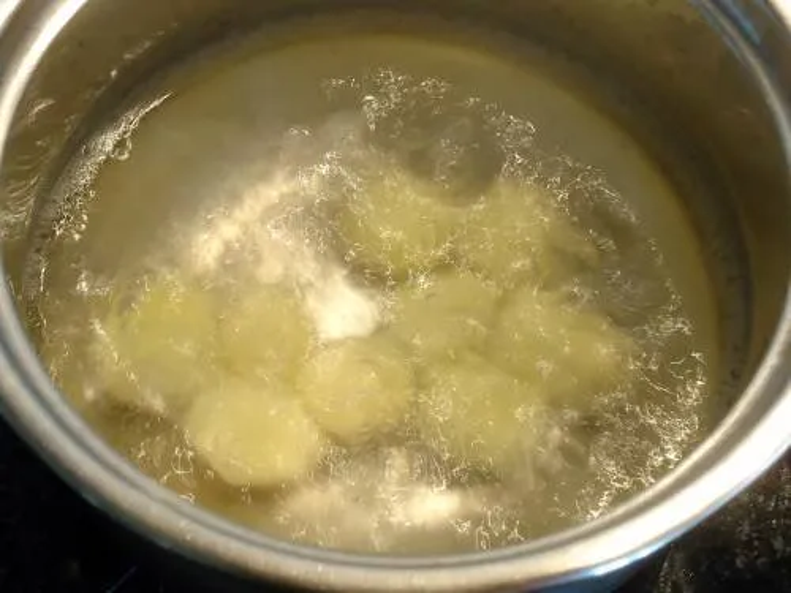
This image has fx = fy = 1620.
At its longest, the peeled potato at <559, 348> measures roughly 4.3 cm.
The breadth of the potato at <253, 435> is about 4.0 cm.
The z-distance from the camera to the peeled potato at <559, 348> is 49.0 cm.
